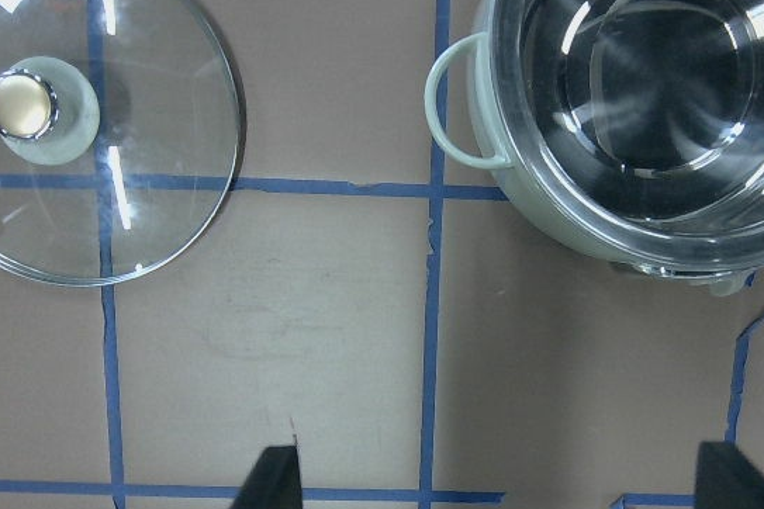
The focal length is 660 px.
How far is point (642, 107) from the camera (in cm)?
42.8
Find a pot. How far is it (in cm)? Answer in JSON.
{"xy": [683, 123], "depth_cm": 42.9}
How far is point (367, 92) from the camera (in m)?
0.462
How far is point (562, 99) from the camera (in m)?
0.426
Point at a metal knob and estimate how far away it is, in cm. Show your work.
Location: (23, 107)
Edge pixels: (23, 69), (23, 139)
Size in pixels = 139 − 69 = 70 px
Actual size ≈ 4.2 cm
Depth = focal length × actual size ÷ size in pixels = 660 × 4.2 ÷ 70 = 39.6 cm
